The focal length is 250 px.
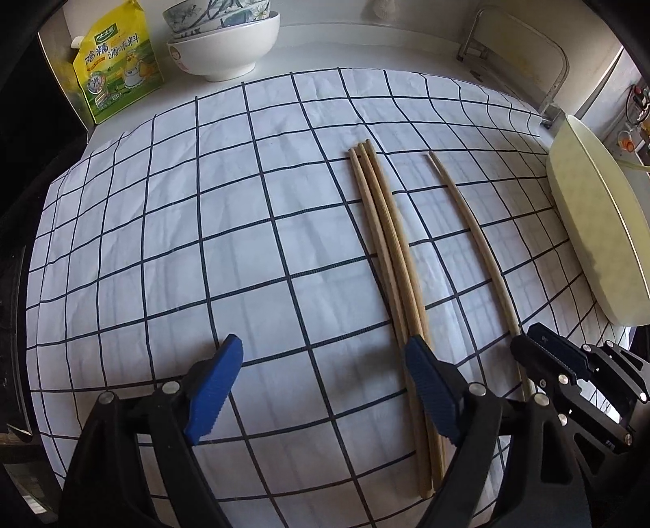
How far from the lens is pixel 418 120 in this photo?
0.195m

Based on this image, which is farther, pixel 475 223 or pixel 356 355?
pixel 475 223

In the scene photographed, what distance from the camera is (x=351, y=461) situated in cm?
10.2

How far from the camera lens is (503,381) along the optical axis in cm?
12.0

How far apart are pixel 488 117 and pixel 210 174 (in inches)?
12.61

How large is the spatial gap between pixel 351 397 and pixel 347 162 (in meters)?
0.153

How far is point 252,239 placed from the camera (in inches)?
5.60

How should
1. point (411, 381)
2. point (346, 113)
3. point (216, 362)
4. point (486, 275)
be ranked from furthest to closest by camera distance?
point (346, 113), point (486, 275), point (411, 381), point (216, 362)

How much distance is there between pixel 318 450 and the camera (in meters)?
0.104

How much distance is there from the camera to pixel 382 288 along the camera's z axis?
137mm

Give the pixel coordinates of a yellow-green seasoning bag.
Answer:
[116, 67]

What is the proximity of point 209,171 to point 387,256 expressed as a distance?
13.9 centimetres

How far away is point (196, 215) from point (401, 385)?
0.529ft

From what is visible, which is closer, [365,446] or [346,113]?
[365,446]

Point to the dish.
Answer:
[589, 228]

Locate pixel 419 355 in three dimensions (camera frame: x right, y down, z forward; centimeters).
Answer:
(4.1, 3.6, 9.9)

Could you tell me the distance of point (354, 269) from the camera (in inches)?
5.49

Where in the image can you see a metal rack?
(565,67)

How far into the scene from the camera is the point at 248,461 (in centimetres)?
9.9

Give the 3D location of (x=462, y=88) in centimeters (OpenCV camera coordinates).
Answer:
(16.3, -21.6, 19.9)
